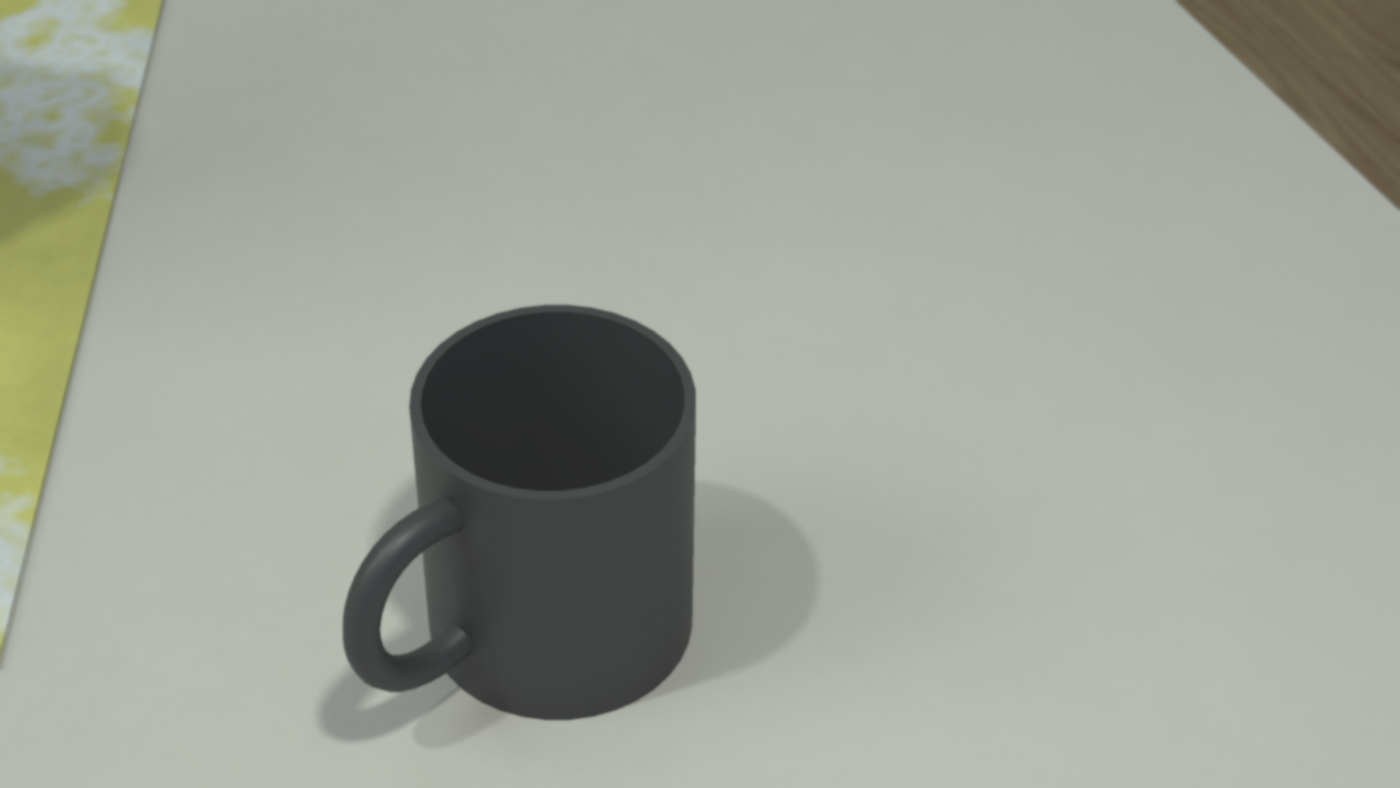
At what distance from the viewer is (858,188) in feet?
2.81

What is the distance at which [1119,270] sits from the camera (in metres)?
0.83

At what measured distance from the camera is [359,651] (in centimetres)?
63.7

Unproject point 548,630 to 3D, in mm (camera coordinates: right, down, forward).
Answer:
(-40, 62, 657)

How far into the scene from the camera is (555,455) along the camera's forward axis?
2.340 feet

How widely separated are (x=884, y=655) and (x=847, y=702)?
2.1cm

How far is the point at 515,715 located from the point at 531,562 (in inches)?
2.47

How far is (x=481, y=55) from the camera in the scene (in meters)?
0.91

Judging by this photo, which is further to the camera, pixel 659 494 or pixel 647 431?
pixel 647 431

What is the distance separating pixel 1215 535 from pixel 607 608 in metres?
0.20

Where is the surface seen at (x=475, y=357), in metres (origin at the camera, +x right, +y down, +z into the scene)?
(-0.061, -0.010, 0.677)

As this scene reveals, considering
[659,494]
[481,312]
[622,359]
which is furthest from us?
[481,312]

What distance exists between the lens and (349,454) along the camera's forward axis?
758mm

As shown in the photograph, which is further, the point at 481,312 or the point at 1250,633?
the point at 481,312

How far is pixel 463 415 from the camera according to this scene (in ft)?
2.25

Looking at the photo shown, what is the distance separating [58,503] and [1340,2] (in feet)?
6.03

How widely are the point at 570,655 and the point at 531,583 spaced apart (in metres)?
0.03

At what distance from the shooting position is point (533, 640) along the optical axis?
660 mm

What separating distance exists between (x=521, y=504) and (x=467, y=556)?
3.1cm

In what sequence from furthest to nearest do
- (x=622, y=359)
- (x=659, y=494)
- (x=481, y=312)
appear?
1. (x=481, y=312)
2. (x=622, y=359)
3. (x=659, y=494)

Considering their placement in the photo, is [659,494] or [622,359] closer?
[659,494]

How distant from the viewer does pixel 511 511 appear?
628mm

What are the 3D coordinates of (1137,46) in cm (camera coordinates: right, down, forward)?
(16.2, -12.8, 92.1)
